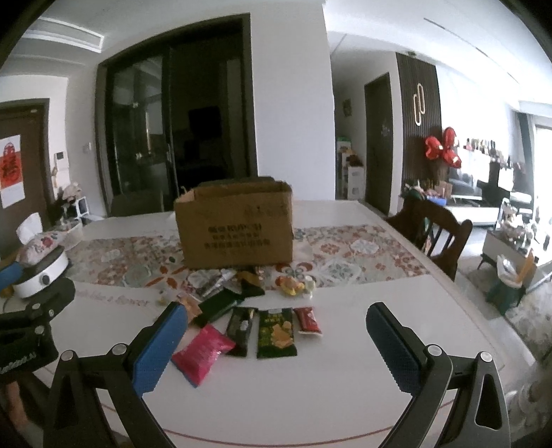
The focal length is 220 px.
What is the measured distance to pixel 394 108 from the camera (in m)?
2.208

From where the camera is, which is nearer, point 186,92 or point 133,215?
point 133,215

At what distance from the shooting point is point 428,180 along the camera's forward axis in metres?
2.267

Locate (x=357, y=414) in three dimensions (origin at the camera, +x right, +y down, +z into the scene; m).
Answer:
(0.085, 0.194, 0.147)

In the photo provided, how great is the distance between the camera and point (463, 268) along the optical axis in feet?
4.960

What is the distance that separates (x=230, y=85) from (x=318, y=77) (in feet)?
2.349

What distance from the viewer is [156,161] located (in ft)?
5.471

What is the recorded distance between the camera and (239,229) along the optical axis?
41.0 cm

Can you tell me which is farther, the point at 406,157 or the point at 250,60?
the point at 406,157

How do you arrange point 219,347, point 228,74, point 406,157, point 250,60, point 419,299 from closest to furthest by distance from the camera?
point 219,347 < point 419,299 < point 250,60 < point 228,74 < point 406,157

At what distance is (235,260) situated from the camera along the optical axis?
43.4cm

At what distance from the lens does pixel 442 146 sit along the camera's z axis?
6.685 ft

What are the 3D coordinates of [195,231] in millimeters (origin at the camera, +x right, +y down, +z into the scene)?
(-156, 13, 406)

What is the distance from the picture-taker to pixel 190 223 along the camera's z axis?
1.310 ft

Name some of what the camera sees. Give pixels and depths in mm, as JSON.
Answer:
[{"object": "small red packet", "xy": [308, 321], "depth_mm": 270}, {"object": "green packet", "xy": [276, 333], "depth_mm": 260}, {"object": "open cardboard box", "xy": [235, 228], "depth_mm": 408}, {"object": "wooden chair", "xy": [436, 232], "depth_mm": 606}, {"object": "pink packet", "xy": [203, 350], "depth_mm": 221}]

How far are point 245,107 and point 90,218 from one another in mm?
1792

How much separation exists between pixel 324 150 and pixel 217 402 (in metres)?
1.637

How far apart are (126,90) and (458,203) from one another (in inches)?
158.16
